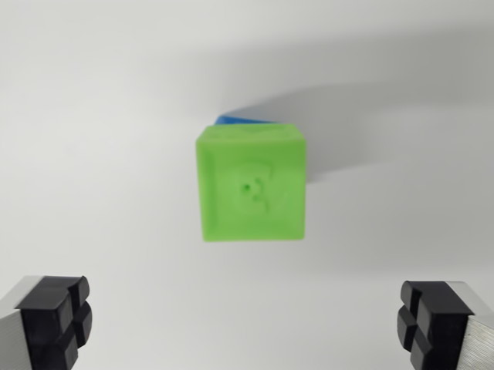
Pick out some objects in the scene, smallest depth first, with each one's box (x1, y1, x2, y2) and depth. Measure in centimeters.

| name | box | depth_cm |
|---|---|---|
| green block | [196, 123, 306, 241] | 20.1 |
| blue block | [215, 116, 272, 125] | 28.5 |

